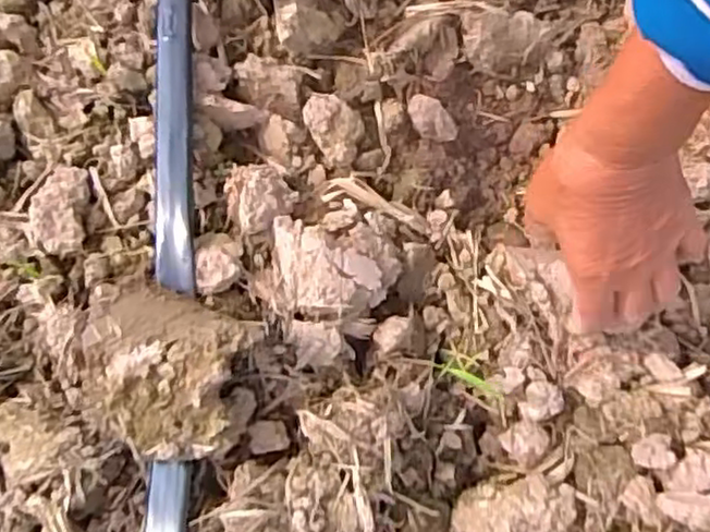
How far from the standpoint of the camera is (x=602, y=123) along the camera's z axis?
12.75 inches

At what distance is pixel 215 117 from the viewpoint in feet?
1.54

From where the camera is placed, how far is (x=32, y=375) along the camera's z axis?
42.9 cm

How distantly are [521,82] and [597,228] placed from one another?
0.19 m

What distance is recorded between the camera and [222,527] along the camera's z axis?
39.7cm

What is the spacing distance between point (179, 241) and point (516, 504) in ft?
0.81

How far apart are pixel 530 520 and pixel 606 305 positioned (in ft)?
0.43

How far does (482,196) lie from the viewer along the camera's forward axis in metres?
0.51

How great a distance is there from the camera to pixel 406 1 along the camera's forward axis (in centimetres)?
51.7

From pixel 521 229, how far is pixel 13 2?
14.35 inches

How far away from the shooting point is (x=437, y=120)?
1.606 feet

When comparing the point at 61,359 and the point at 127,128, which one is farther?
the point at 127,128

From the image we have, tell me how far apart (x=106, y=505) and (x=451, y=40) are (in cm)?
36.1

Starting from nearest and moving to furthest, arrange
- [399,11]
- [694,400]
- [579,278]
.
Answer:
[579,278] < [694,400] < [399,11]

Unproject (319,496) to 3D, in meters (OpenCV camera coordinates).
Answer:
(-0.019, 0.126, 0.402)

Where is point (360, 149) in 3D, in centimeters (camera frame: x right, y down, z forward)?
(0.4, -7.6, 48.5)

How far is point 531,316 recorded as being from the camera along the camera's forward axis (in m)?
0.46

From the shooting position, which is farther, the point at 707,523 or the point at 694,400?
the point at 694,400

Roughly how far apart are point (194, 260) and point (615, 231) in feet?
0.77

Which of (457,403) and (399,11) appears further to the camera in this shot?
(399,11)

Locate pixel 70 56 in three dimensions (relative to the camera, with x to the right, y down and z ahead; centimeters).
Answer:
(-18.5, -13.6, 47.8)

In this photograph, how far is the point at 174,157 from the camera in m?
0.44

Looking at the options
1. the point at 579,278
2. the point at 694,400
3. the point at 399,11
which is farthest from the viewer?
the point at 399,11
